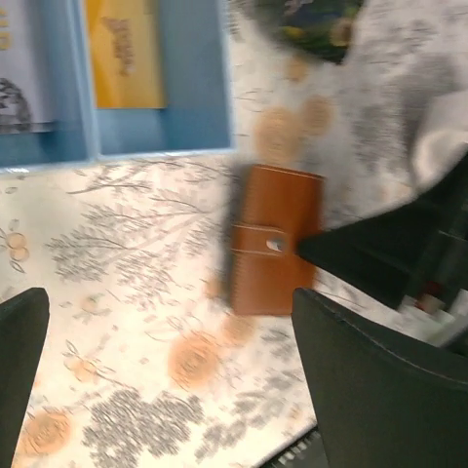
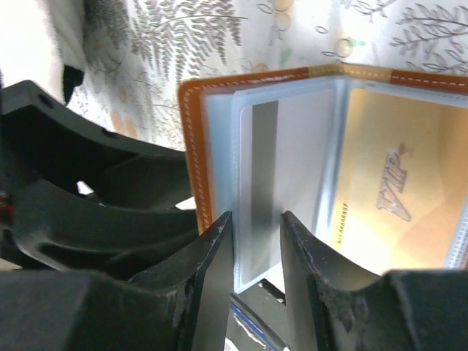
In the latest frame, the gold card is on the right.
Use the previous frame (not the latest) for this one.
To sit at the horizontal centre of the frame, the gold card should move right.
